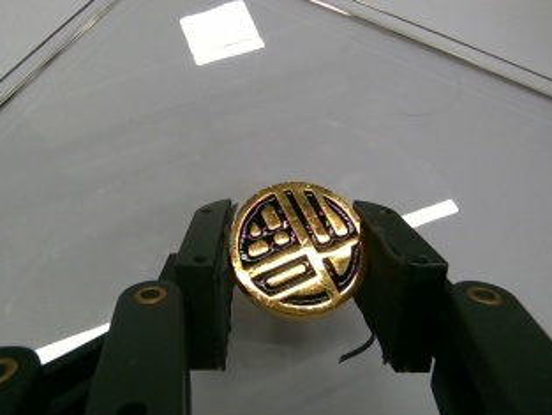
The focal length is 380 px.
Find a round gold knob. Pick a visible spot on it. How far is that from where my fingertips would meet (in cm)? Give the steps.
Where the fingertips would meet: pixel (292, 237), depth ≈ 11.4 cm
Round gold knob: pixel (295, 248), depth ≈ 7.8 cm
Forward = object depth - fingertip depth = 7.8 - 11.4 = -3.6 cm
Right of the fingertips ≈ -0.2 cm
Down from the fingertips ≈ 0.0 cm
Straight-line distance = sqrt(forward^2 + right^2 + down^2) = sqrt((-3.6)^2 + (-0.2)^2 + 0.0^2) = 3.6 cm
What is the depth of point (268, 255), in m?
0.078
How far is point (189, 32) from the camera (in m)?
0.169
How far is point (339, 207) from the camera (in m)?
0.082
